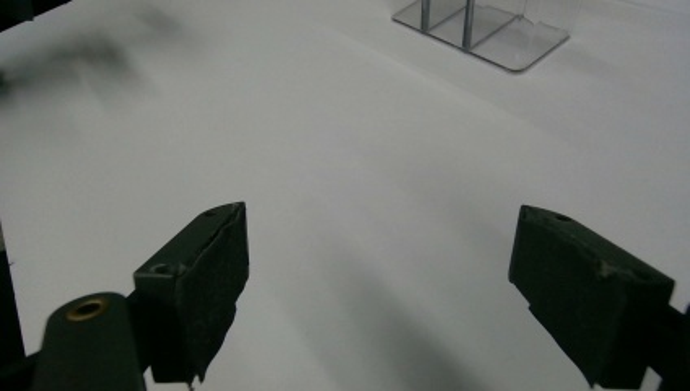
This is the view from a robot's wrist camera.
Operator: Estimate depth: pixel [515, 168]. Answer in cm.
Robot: I'd say 18.6 cm.
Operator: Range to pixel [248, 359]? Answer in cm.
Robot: I'd say 15.6 cm.
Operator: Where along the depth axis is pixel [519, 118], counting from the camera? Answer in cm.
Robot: It's about 20.6 cm away.
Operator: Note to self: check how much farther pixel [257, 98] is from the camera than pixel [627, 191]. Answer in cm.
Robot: That's about 10.4 cm.
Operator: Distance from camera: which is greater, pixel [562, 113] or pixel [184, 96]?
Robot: Looks like pixel [184, 96].
